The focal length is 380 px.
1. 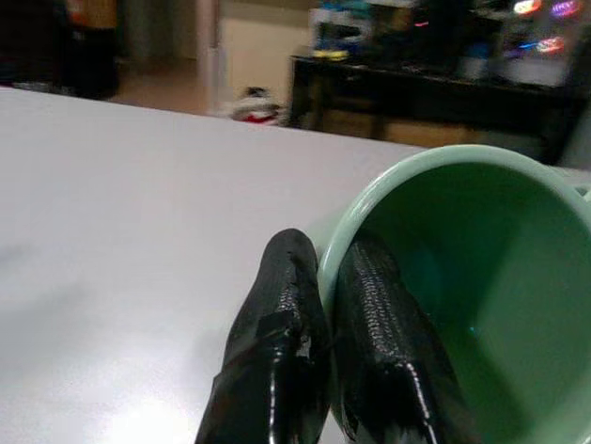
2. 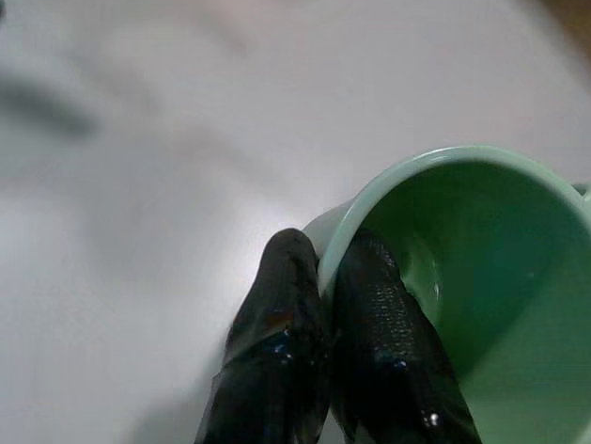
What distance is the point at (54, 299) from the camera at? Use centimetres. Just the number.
16.9
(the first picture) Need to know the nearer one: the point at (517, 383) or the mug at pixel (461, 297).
point at (517, 383)
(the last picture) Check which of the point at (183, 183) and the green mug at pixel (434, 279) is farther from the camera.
point at (183, 183)
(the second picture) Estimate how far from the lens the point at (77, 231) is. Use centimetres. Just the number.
18.4
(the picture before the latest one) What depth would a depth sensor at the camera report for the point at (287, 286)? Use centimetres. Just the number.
6.8
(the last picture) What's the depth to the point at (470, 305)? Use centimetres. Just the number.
13.8
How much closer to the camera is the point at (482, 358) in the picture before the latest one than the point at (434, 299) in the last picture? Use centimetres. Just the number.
2.6
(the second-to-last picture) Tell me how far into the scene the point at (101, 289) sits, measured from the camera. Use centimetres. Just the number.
25.5
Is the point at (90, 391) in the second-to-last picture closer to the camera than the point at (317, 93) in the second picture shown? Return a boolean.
True
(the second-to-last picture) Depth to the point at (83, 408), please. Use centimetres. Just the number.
18.3
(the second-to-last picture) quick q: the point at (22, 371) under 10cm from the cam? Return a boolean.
False
